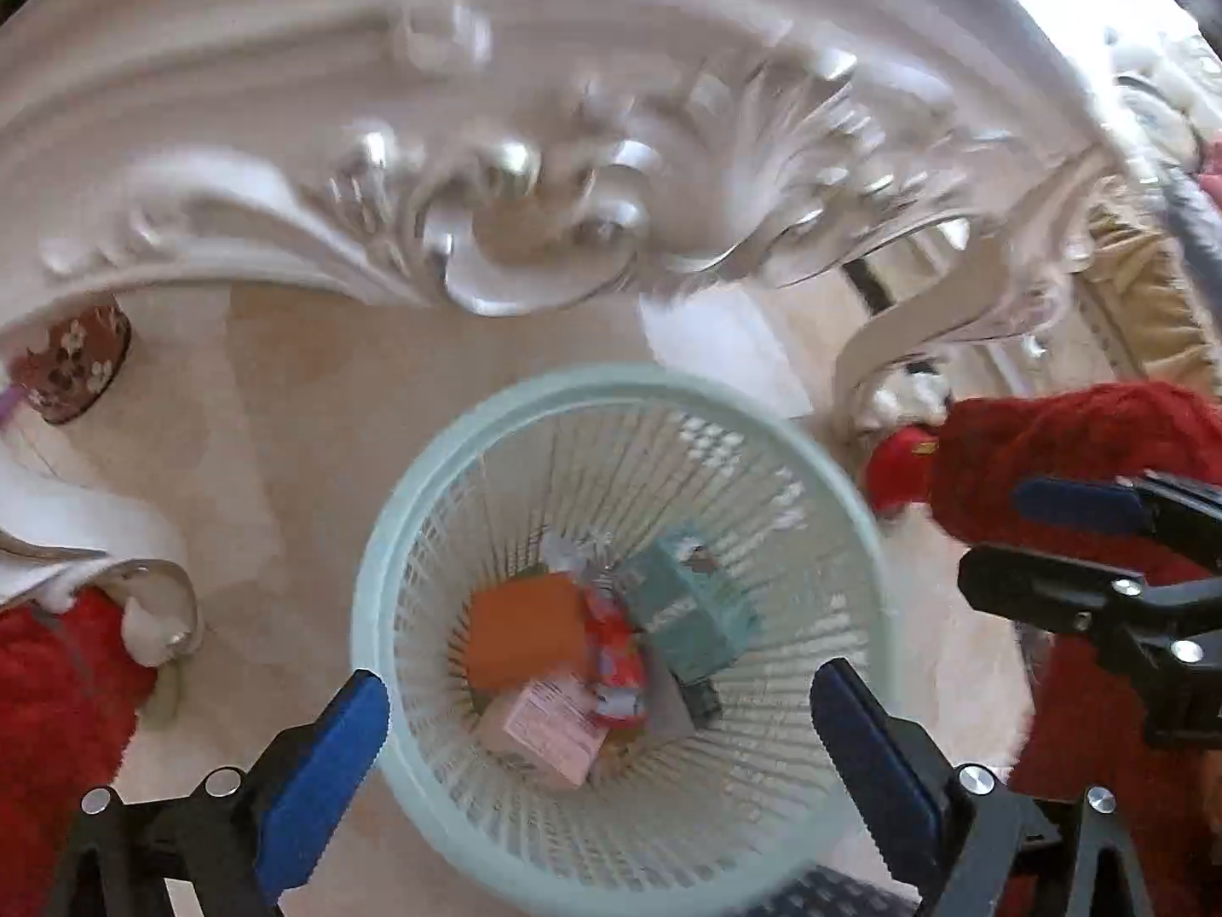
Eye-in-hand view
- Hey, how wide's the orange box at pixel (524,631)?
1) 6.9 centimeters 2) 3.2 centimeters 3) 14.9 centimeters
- 1
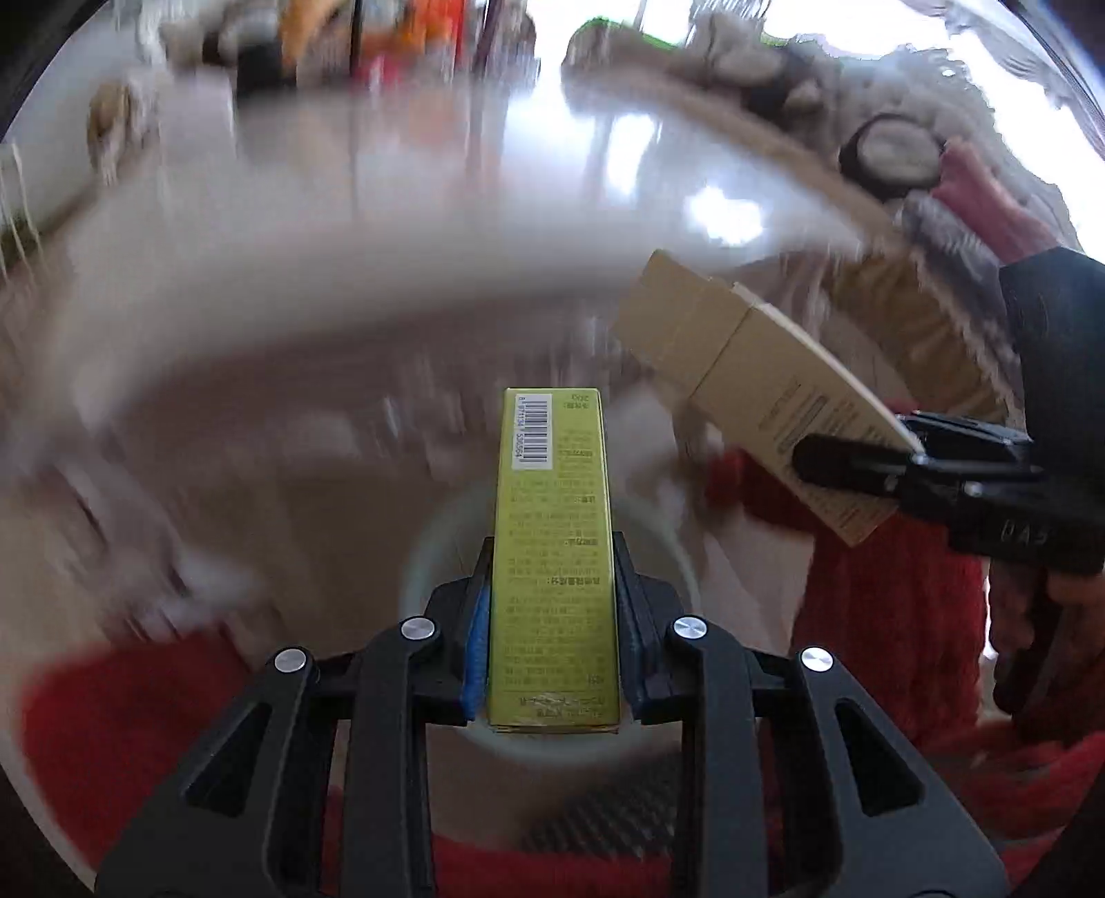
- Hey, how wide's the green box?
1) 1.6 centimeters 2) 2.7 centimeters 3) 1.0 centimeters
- 2
